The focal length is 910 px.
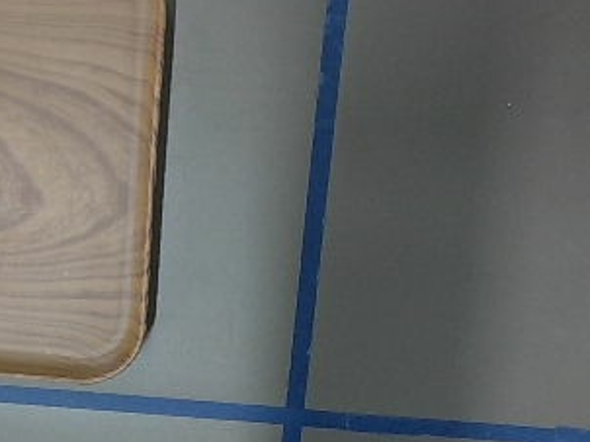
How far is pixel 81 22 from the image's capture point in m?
0.430

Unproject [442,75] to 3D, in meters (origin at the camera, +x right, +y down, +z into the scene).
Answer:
(0.071, -0.071, 0.449)

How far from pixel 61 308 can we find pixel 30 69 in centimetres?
12.4

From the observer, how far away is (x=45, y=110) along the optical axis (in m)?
0.439

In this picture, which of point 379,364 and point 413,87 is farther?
point 379,364

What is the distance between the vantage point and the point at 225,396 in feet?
1.585

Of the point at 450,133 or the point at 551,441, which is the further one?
the point at 551,441

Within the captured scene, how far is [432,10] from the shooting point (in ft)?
1.446

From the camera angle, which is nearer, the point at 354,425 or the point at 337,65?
the point at 337,65

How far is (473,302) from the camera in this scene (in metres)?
0.478

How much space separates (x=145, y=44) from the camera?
43.4 centimetres

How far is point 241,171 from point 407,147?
0.273 feet

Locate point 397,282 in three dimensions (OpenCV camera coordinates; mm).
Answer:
(52, 32, 473)

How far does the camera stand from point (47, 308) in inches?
18.27

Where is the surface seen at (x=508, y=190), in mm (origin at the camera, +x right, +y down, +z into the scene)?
(106, -15, 464)

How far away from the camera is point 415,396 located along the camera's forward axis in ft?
1.604

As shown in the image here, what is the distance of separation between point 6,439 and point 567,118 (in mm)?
336

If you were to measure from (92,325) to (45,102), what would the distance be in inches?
4.65

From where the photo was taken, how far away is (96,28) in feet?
1.415

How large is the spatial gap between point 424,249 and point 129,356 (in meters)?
0.162

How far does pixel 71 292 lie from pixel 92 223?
0.039 metres
